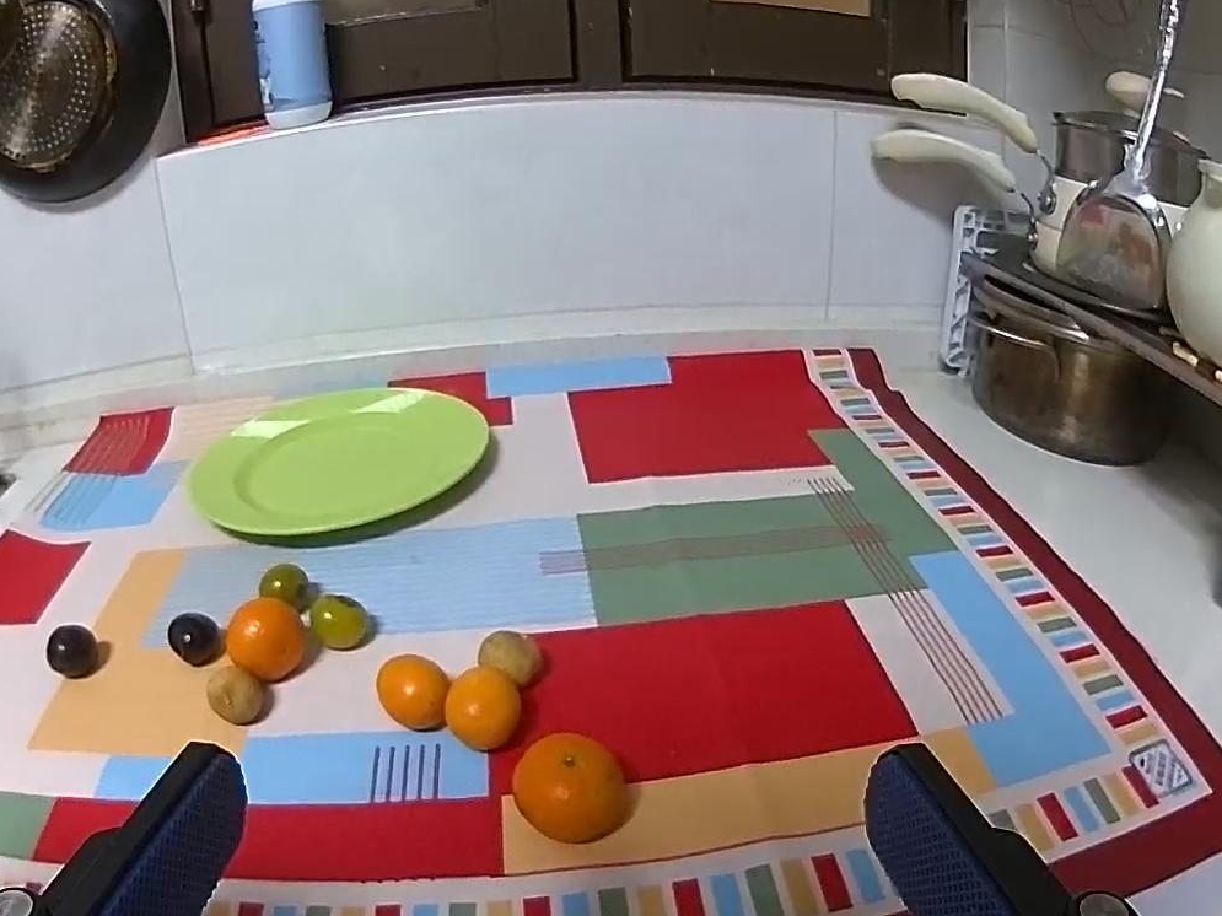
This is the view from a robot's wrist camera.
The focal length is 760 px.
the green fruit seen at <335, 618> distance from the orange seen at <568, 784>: 6 inches.
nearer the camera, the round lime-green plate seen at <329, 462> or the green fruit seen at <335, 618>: The green fruit.
